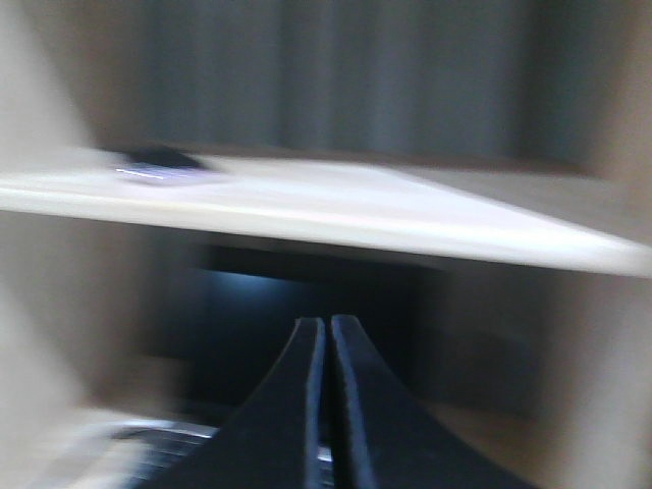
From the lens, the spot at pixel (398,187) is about 43.0 centimetres away.
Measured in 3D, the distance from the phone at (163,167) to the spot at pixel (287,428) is 42.1 centimetres.
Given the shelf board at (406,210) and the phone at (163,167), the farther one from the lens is the phone.
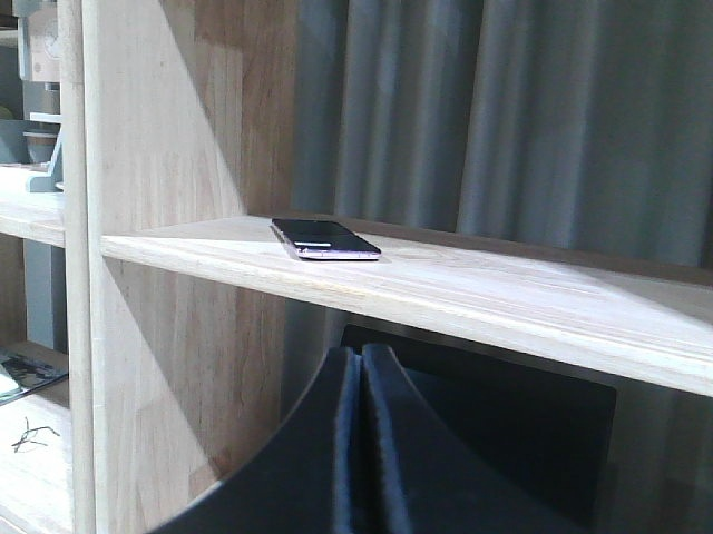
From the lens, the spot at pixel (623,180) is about 62.5 centimetres away.
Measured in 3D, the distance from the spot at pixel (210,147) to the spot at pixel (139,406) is 27.6 centimetres.
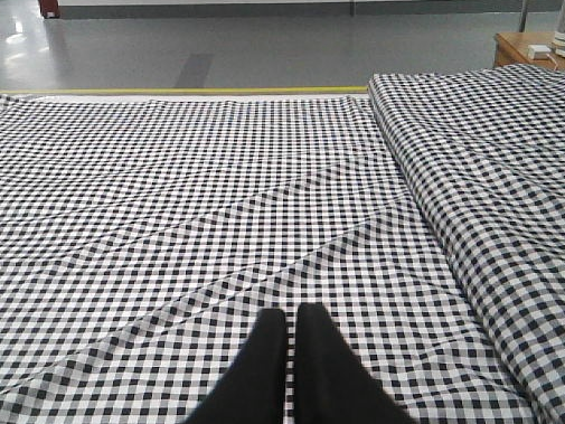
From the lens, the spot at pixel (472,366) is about 62.5 centimetres away.
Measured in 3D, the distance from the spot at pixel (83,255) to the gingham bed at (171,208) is 16.6 centimetres.
